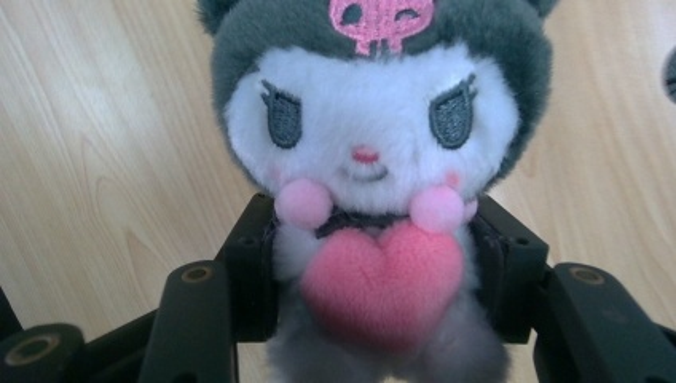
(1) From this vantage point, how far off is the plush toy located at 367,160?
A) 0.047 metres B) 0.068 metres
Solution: B
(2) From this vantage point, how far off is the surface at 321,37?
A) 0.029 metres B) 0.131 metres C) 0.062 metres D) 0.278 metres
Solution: C
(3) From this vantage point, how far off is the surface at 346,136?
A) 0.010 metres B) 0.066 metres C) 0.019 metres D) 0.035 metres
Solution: B
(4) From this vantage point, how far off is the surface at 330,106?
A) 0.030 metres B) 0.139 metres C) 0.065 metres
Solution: C
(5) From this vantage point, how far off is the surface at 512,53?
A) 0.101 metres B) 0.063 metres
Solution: B
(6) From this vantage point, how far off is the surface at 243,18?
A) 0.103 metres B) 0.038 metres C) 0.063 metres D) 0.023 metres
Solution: C
